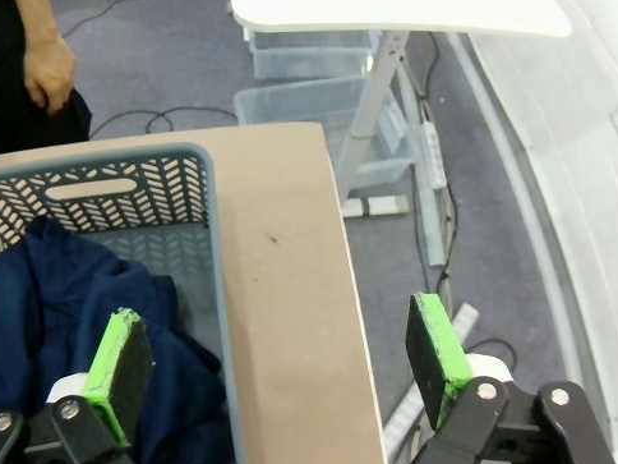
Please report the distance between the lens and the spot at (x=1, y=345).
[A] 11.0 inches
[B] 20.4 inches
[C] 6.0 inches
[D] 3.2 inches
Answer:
A
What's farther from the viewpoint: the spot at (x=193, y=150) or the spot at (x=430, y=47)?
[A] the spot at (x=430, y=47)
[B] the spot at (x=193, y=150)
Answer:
A
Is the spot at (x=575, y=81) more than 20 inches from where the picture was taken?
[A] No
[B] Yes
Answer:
B
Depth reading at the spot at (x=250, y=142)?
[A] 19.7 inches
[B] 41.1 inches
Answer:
A
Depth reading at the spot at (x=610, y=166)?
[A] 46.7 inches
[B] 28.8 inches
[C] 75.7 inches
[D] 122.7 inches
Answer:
A
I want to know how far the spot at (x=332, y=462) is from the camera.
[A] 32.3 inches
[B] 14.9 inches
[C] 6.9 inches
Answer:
B
